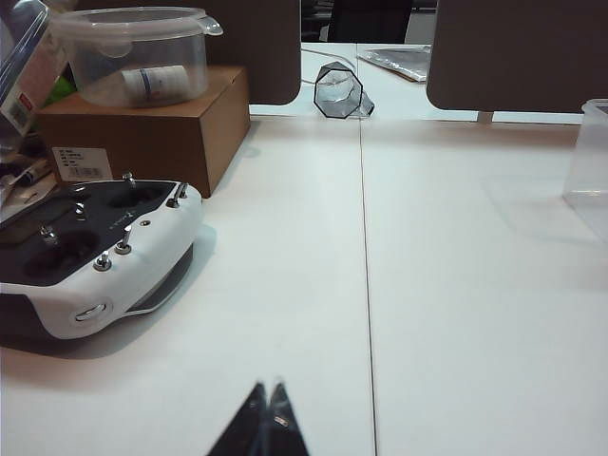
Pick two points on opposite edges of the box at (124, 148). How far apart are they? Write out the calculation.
Actual size ≈ 25.8 cm
Edge pixels: (52, 163), (249, 123)
Apparent size = sqrt((249 - 52)^2 + (163 - 123)^2) = 201 px
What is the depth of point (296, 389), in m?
0.27
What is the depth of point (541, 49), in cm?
60.7
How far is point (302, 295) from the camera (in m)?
0.34
